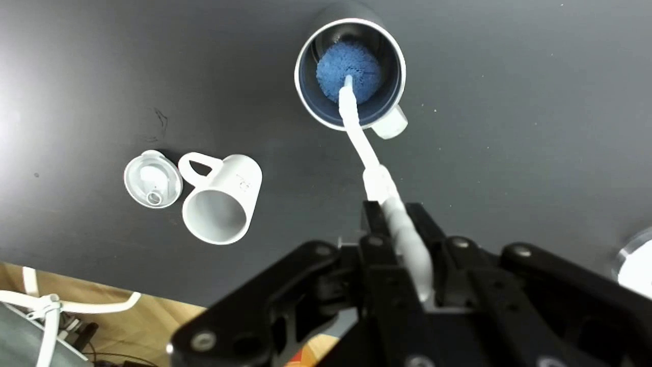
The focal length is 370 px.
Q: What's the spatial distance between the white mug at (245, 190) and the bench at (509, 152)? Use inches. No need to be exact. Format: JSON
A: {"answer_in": 15}
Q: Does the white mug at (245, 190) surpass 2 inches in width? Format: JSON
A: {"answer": true}
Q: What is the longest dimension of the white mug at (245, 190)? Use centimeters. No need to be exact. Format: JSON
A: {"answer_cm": 12}
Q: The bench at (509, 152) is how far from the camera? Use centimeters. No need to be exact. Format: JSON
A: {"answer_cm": 55}
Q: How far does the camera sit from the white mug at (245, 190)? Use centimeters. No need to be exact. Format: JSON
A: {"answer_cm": 48}
